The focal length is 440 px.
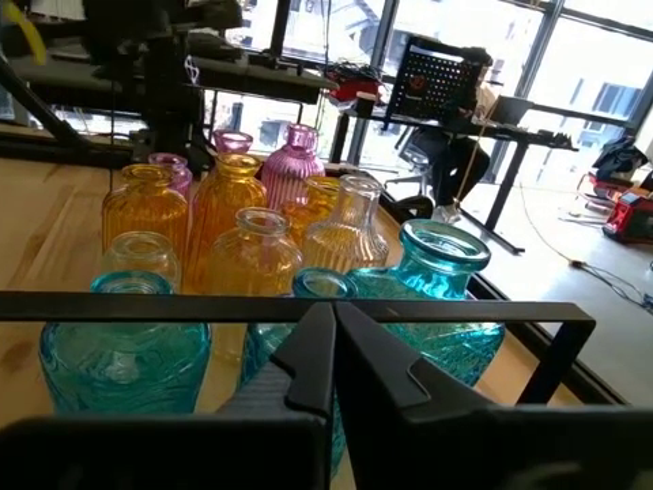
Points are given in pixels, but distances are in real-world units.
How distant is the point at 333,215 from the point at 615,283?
343.6 centimetres

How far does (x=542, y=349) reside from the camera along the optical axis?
469mm

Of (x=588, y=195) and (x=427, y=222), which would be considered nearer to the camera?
(x=427, y=222)

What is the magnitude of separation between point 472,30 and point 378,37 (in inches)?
34.51

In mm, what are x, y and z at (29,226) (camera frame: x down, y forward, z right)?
(-21, 474, -336)

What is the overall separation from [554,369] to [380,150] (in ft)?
12.46

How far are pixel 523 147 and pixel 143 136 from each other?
3.08m

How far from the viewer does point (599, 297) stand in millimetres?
2856

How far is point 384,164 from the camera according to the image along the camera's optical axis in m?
3.91

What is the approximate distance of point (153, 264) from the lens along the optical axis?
0.25 meters

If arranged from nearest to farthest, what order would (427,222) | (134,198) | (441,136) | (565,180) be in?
1. (427,222)
2. (134,198)
3. (441,136)
4. (565,180)

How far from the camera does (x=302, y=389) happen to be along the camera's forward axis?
6.3 cm

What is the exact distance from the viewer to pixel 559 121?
460.5cm

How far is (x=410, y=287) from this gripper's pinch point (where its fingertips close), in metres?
0.14

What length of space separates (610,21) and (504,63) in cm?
109.6

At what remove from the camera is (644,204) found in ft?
12.99

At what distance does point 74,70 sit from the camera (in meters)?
1.00

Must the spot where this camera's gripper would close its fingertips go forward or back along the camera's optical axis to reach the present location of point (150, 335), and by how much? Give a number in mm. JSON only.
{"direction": "forward", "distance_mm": 75}

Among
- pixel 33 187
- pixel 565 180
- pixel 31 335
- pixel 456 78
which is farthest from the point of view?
pixel 565 180

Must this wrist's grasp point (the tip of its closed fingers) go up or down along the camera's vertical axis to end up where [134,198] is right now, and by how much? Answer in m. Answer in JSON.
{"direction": "up", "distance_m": 0.052}

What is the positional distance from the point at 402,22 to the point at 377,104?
1458mm

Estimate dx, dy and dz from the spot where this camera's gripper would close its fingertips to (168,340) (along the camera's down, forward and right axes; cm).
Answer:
(2.3, 7.8, -7.1)

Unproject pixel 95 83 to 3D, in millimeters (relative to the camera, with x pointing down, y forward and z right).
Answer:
(-363, 954, -519)

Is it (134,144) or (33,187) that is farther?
(134,144)

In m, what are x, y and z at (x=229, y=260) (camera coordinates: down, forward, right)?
(0.010, 0.289, -0.065)

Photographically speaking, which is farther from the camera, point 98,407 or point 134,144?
point 134,144

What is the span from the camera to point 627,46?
14.478 ft
